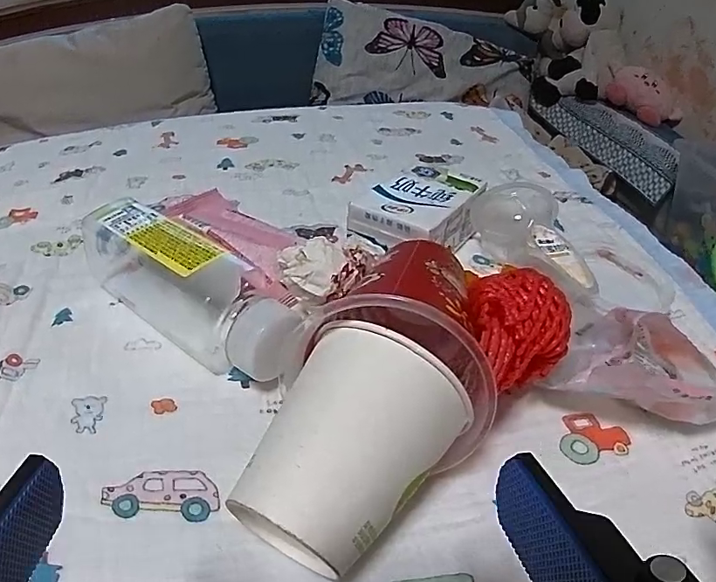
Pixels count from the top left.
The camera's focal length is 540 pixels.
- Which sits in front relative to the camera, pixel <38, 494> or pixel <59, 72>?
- Pixel <38, 494>.
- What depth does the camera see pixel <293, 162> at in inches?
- Around 20.7 inches.
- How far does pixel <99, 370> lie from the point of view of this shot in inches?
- Around 11.0 inches.
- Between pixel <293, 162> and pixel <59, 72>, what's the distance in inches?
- Around 34.0 inches.
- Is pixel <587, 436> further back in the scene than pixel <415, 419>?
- Yes.
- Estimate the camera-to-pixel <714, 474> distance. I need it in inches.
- Around 9.6 inches.
